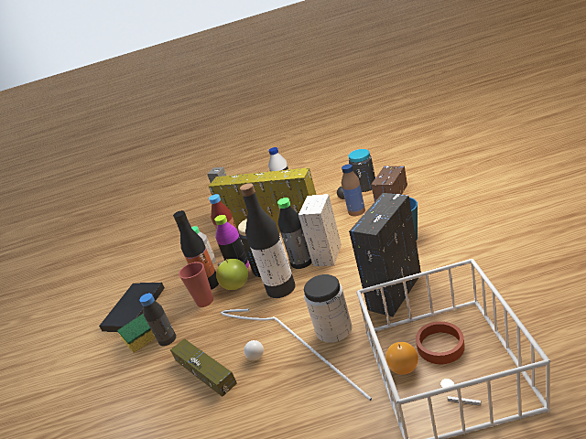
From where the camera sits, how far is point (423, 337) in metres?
1.041

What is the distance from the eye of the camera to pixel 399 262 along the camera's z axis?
3.652ft

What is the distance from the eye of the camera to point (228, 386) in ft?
3.464

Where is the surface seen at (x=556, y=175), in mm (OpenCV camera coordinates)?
(732, -124, 1428)

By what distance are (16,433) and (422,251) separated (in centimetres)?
101.4

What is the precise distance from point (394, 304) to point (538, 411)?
35.5 cm

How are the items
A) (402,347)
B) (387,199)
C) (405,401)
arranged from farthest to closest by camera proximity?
(387,199), (402,347), (405,401)

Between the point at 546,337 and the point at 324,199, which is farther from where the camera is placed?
the point at 324,199

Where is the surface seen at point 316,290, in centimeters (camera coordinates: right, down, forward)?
(4.8, 14.6, 105.6)

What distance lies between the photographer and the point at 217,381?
3.412ft

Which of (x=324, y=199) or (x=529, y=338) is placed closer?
(x=529, y=338)

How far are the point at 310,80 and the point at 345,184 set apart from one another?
4.960ft

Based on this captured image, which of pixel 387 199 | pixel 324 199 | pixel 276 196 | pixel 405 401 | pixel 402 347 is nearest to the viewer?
pixel 405 401

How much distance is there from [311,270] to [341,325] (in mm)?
283

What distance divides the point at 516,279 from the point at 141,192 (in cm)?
147.7

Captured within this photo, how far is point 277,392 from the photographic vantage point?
1.024m

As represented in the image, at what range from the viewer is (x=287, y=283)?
1.267 m

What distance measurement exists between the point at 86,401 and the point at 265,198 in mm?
690

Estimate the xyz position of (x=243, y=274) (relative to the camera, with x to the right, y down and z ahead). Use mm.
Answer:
(-128, 143, 1321)

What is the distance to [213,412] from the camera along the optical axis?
1.022m

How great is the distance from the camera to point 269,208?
1.497m

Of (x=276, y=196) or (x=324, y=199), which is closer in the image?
(x=324, y=199)

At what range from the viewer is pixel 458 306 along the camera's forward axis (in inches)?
42.78
